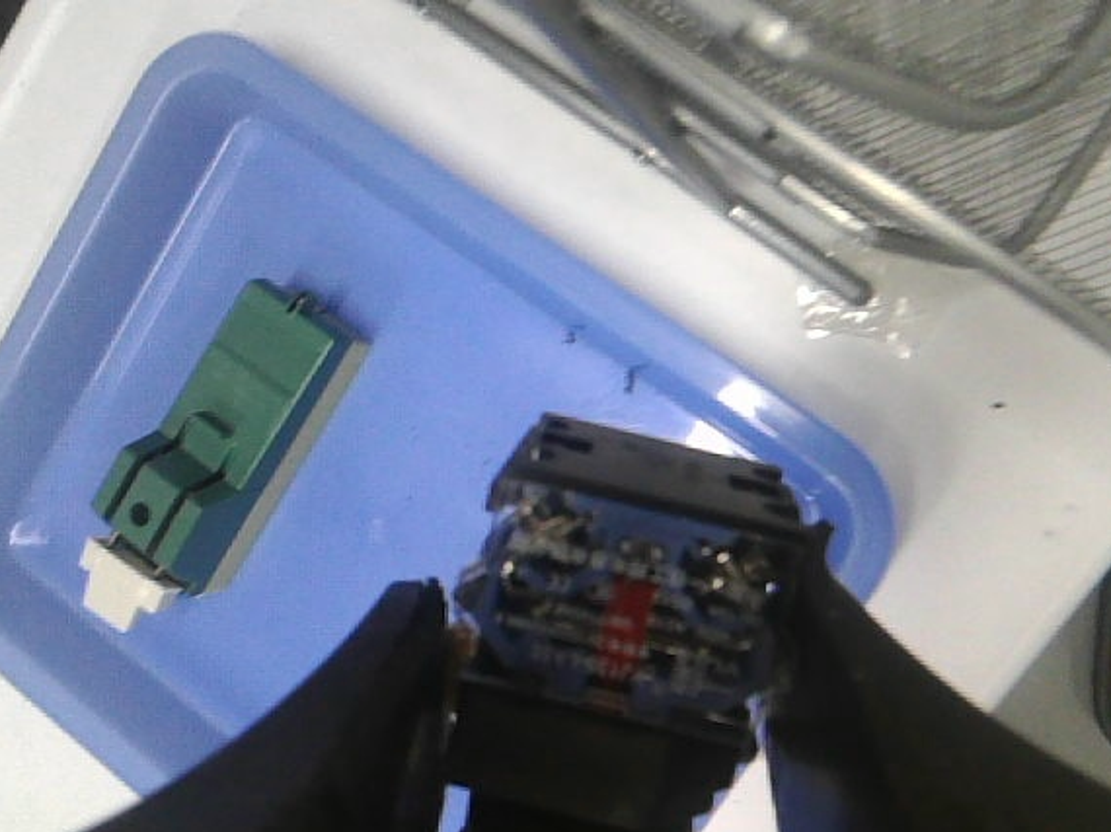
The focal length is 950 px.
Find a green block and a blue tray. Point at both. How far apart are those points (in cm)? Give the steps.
Green block: at (190, 491), depth ≈ 34.7 cm
Blue tray: at (232, 176), depth ≈ 39.0 cm
Difference across the image ≈ 12.5 cm
Depth difference = 39.0 - 34.7 = 4.3 cm
Straight-line distance = √(difference across the image² + depth difference²) = √(12.5² + 4.3²) = 13.2 cm
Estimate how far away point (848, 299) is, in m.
0.33
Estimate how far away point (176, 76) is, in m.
0.36
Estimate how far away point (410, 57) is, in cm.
37.6
